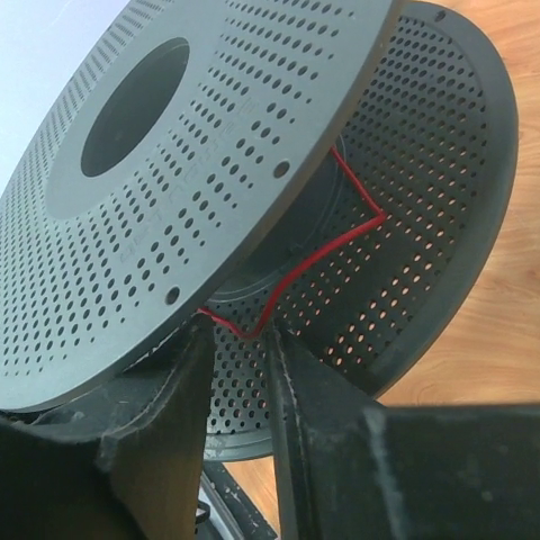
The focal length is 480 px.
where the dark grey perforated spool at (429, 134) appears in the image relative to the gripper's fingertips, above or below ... above
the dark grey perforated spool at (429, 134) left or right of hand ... right
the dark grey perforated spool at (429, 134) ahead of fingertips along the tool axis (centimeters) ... 4.4
